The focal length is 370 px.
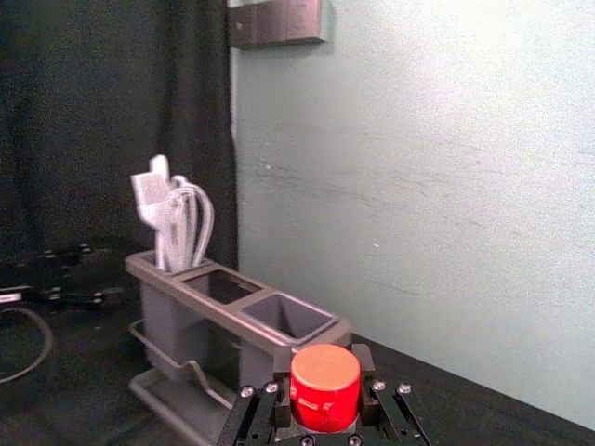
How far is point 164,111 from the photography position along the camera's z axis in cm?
87.7

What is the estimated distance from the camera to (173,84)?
0.870m

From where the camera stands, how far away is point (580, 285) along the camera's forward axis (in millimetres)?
625

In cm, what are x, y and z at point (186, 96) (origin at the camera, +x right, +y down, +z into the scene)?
(-27.1, -31.4, 89.5)

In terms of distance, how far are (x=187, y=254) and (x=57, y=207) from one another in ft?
1.948

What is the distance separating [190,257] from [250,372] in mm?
134

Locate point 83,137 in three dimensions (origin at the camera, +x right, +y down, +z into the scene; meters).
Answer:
(-0.462, -0.186, 0.785)

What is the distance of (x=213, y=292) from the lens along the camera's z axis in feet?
1.028

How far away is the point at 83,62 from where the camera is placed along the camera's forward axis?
2.444 feet

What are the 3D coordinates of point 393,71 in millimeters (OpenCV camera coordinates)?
(192, -304, 724)

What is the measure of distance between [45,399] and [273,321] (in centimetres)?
28.4

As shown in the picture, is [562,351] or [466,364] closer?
[562,351]

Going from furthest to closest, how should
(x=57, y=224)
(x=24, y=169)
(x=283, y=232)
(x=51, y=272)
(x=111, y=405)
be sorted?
(x=283, y=232), (x=57, y=224), (x=24, y=169), (x=51, y=272), (x=111, y=405)

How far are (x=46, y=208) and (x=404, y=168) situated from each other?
29.99 inches

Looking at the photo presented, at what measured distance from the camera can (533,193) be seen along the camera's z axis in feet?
2.082

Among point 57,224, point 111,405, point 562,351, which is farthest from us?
point 57,224

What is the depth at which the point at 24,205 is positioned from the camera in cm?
74.1

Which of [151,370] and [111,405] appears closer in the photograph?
[111,405]

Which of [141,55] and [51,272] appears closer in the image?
[51,272]

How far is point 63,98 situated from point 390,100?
2.184 feet

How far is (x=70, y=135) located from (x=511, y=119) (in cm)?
86.2

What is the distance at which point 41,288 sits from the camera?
1.308ft

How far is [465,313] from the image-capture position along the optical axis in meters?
0.746
